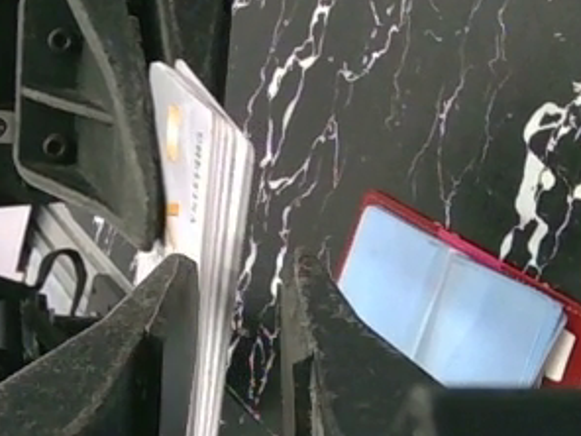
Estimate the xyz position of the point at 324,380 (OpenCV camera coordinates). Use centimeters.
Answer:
(0.3, 1.6, 8.7)

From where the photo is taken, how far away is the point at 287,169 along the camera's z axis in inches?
19.72

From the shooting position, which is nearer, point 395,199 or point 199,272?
point 199,272

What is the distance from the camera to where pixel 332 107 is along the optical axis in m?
0.47

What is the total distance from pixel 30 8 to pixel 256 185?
31.1 cm

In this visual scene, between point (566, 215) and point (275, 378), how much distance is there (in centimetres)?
21.2

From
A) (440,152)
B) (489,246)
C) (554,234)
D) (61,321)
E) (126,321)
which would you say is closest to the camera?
(126,321)

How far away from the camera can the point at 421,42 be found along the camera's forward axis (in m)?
0.41

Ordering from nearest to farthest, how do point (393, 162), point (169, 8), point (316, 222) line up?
point (169, 8), point (393, 162), point (316, 222)

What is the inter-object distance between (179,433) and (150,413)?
34 millimetres

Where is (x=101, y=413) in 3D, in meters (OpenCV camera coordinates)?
(-0.017, 0.018, 0.078)

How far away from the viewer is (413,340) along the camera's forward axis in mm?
383

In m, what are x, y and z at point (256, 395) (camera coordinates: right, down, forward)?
(-0.020, 0.103, 0.502)

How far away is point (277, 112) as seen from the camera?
52.0 centimetres

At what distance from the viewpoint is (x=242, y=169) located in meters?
0.15

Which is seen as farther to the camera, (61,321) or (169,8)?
(61,321)

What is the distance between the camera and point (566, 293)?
1.076ft

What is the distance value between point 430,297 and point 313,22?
199mm

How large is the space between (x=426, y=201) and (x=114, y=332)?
0.31 meters

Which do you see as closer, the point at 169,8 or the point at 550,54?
the point at 169,8

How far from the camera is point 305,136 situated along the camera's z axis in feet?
1.62

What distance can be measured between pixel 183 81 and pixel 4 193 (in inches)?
8.81

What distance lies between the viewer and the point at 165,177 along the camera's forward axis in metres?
0.18
